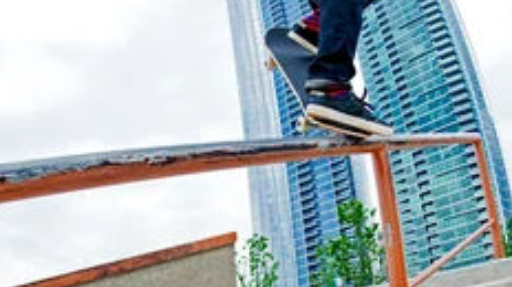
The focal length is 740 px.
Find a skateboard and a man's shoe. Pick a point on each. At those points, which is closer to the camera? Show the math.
Skateboard: at (296, 82), depth: about 309.5 cm
Man's shoe: at (343, 111), depth: about 256.3 cm
Compare the depths: 256.3 < 309.5
Closer: man's shoe
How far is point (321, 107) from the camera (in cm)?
260.2
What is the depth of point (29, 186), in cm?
155.3
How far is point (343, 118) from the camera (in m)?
2.53
